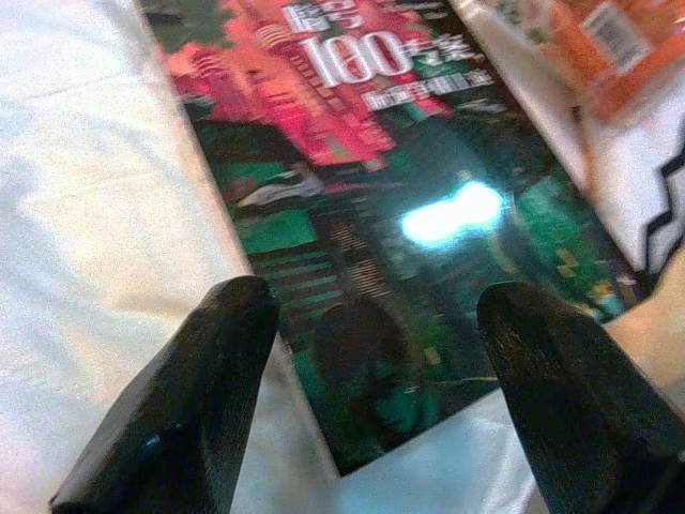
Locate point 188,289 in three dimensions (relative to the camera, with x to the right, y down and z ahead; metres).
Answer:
(-0.046, 0.010, 0.128)

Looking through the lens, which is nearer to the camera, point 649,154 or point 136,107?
point 136,107

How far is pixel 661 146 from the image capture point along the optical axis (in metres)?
0.186

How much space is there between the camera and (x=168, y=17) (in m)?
0.165

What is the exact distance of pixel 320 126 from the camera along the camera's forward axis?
0.151 metres

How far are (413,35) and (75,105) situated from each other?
0.431 feet

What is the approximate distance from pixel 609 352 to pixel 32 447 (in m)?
0.126

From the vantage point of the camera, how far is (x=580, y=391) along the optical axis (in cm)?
6.1

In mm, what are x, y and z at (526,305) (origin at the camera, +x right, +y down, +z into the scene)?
(34, 9, 82)

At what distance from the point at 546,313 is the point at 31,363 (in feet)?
0.401

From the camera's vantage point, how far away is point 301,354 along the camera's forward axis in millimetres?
121

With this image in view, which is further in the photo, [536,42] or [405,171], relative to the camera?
[536,42]

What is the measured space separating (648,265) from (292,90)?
0.505 ft

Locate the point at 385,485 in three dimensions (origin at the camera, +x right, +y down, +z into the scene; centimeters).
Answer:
(1.1, 6.5, 12.4)

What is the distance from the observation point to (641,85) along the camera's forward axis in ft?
0.566

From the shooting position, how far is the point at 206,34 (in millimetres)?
162

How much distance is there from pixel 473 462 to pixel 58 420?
0.396ft

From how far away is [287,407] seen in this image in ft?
0.387

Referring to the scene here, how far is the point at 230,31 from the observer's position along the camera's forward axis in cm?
16.2

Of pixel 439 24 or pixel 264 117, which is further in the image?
pixel 439 24

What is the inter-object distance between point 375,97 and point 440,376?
0.101 meters
